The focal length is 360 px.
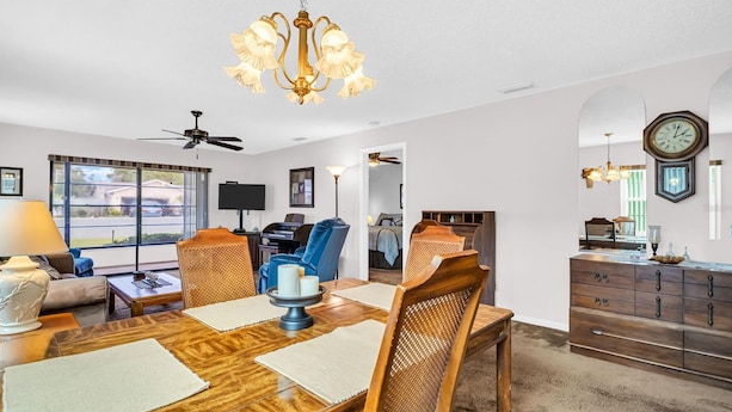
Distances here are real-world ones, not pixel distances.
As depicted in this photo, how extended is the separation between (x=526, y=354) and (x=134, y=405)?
279cm

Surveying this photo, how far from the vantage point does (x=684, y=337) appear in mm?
2448

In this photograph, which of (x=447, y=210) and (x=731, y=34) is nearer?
(x=731, y=34)

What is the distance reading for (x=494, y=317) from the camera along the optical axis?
1.53 metres

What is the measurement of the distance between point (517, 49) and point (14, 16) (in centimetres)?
330

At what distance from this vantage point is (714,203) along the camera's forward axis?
109 inches

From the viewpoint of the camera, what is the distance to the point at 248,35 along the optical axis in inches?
58.2

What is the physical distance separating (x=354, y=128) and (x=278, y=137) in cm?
145

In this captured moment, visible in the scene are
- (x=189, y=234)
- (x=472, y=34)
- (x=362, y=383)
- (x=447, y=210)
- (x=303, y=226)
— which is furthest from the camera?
(x=189, y=234)

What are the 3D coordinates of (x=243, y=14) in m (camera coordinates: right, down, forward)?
(-0.75, -1.16, 2.16)

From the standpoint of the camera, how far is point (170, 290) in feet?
10.9

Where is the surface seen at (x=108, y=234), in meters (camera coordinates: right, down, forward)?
(-4.68, 0.52, 6.37)

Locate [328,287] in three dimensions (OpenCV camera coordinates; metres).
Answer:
(-0.22, 0.48, 2.08)

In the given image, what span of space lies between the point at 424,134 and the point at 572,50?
2092 millimetres

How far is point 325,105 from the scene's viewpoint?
4.14 meters

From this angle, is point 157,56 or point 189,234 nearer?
point 157,56

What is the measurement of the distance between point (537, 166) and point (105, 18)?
146 inches

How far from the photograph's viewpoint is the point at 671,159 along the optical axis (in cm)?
290

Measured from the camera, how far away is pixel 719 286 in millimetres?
2354

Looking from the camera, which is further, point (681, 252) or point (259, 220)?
point (259, 220)

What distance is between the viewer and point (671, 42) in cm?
256

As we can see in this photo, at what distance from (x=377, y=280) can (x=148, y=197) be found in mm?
4631

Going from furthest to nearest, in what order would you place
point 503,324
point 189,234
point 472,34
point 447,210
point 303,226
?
point 189,234 > point 303,226 > point 447,210 > point 472,34 > point 503,324
